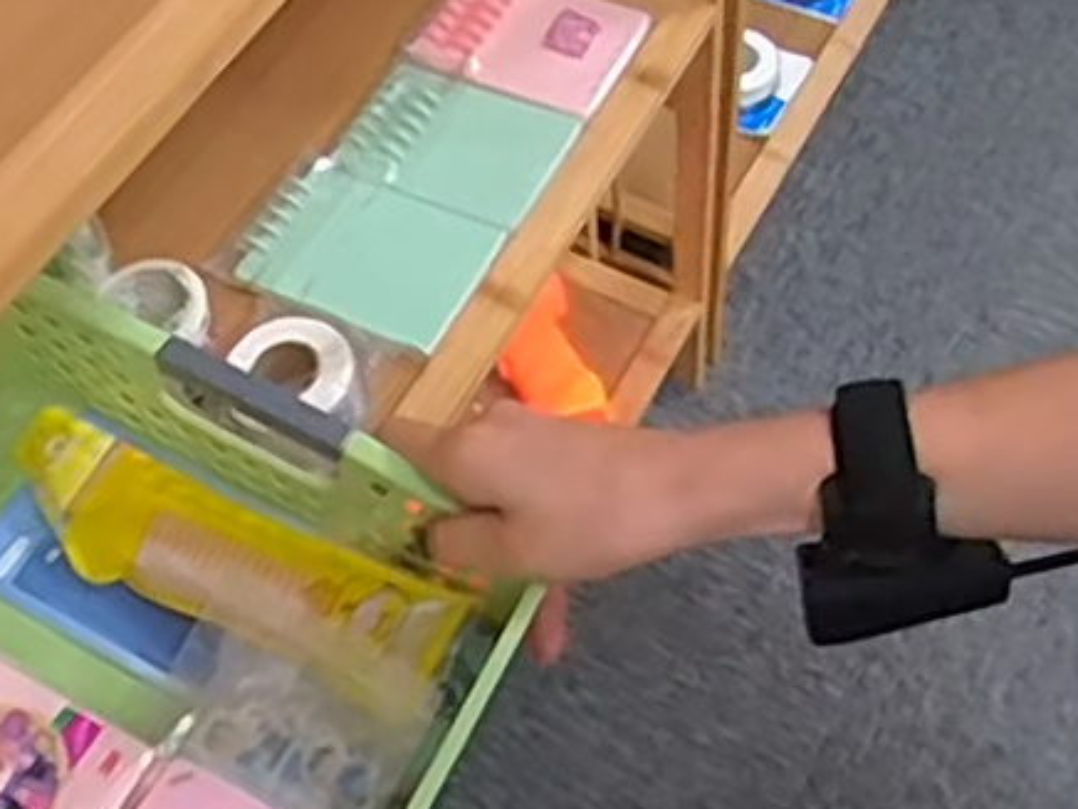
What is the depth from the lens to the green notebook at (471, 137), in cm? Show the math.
Edges: (361, 108), (551, 179)
Actual span across the view ≈ 10.0 cm
Span in pixels = √((551 − 361)² + (179 − 108)²) = 203 px
Focal length ≈ 1440 px
Distance from the camera = focal length × actual span ÷ span in pixels = 1440 × 10.0 ÷ 203 = 70.9 cm
